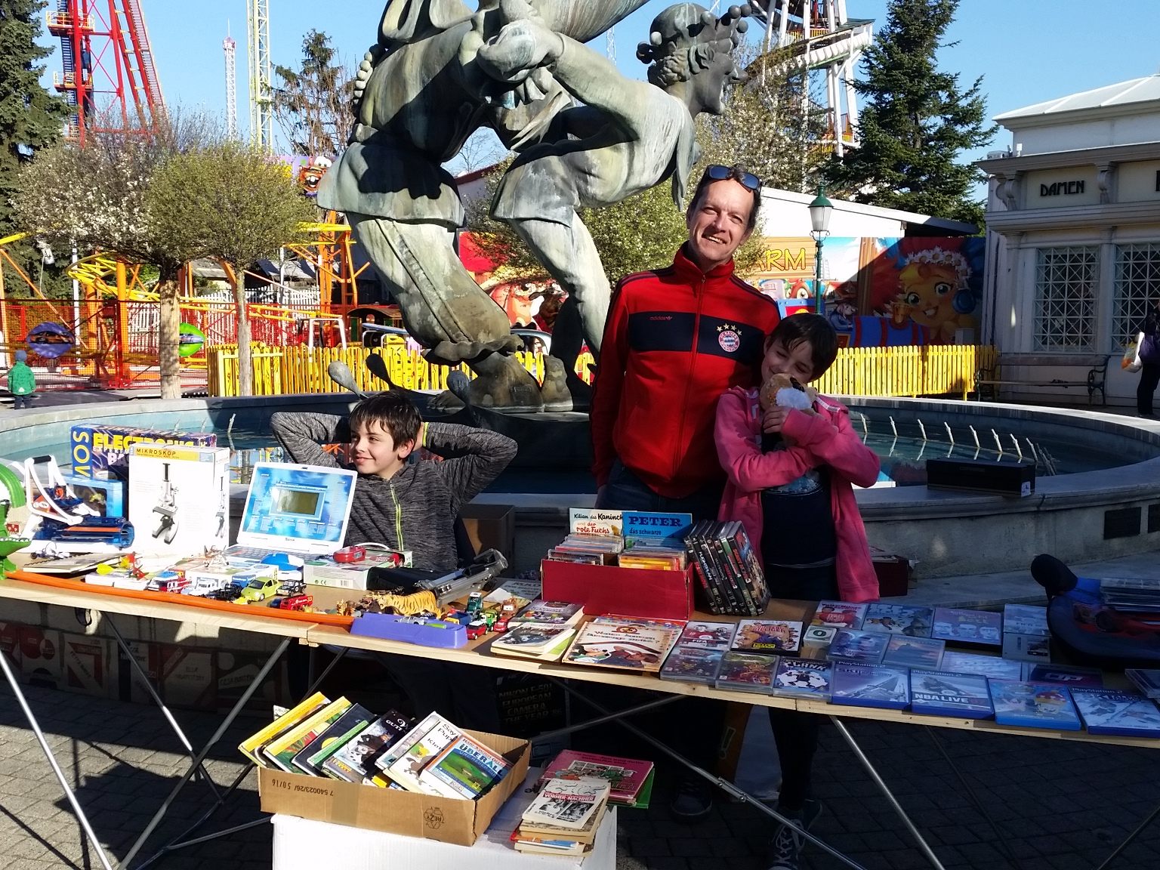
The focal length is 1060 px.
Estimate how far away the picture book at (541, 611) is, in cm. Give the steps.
Edges: (512, 617), (583, 616)
Actual size ≈ 19.3 cm
Apparent size = √((583 − 512)² + (617 − 616)²) = 71 px
Depth = focal length × actual size ÷ apparent size = 1060 × 19.3 ÷ 71 = 288.1 cm
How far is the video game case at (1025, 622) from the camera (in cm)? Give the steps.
Edges: (1003, 618), (1047, 621)
Actual size ≈ 12.3 cm
Apparent size = √((1047 − 1003)² + (621 − 618)²) = 44 px
Depth = focal length × actual size ÷ apparent size = 1060 × 12.3 ÷ 44 = 296.3 cm
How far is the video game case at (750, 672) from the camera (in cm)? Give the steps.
Edges: (717, 670), (774, 676)
Actual size ≈ 13.5 cm
Apparent size = √((774 − 717)² + (676 − 670)²) = 57 px
Depth = focal length × actual size ÷ apparent size = 1060 × 13.5 ÷ 57 = 251.1 cm
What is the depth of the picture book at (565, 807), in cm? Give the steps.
Edges: (534, 799), (604, 809)
Actual size ≈ 17.2 cm
Apparent size = √((604 − 534)² + (809 − 799)²) = 71 px
Depth = focal length × actual size ÷ apparent size = 1060 × 17.2 ÷ 71 = 256.8 cm
